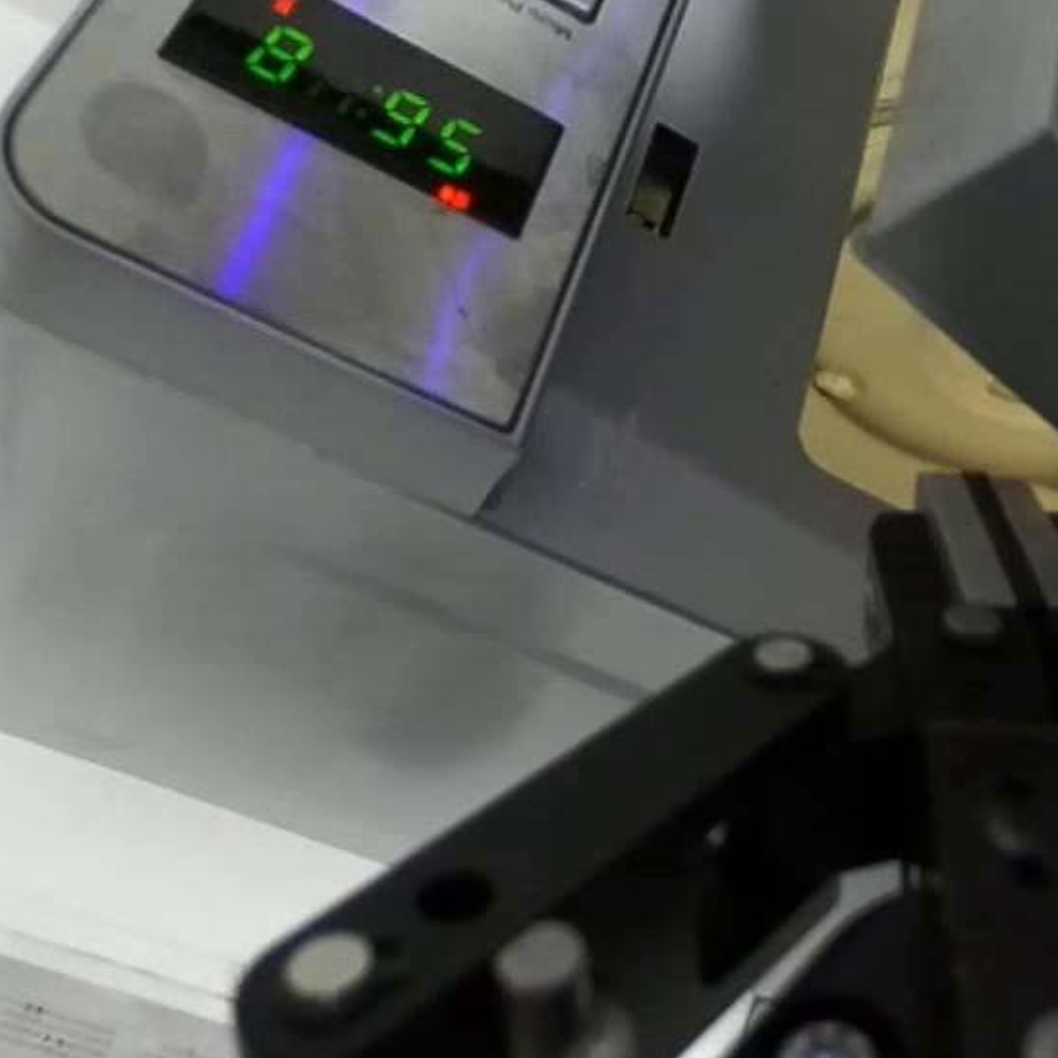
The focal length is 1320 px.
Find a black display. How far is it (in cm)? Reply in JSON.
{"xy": [265, 37], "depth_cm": 19.1}
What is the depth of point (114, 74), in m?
0.177
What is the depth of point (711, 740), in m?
0.109
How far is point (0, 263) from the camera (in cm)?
17.5
